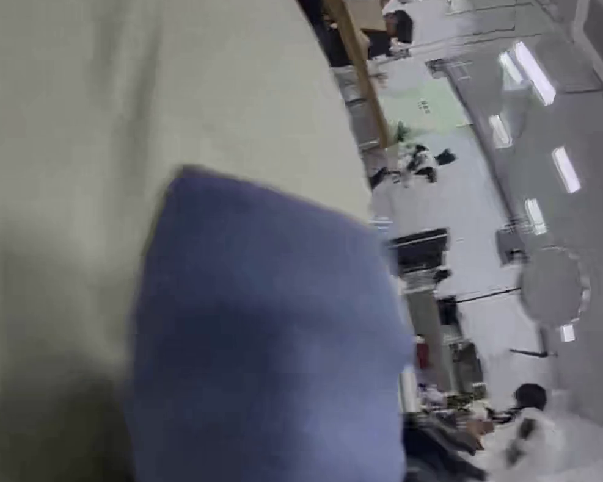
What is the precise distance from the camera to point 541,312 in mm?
2842

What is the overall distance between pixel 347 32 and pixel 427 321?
292.5 cm

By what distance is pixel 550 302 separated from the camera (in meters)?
2.857

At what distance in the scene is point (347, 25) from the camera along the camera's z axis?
146.0 cm

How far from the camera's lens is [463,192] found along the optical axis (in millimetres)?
4970

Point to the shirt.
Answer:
[264, 334]

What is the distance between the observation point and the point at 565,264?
9.687 feet

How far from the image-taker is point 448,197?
4.999 m

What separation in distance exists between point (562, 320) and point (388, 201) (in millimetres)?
2922

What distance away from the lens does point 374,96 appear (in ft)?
6.372

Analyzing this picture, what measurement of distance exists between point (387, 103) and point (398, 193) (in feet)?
4.975

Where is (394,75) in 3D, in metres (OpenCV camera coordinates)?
(1.869, -3.370, 6.471)

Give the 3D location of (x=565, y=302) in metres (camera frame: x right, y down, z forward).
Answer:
(2.657, 0.501, 2.825)

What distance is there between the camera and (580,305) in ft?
9.111

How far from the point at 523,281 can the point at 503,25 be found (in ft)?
18.926
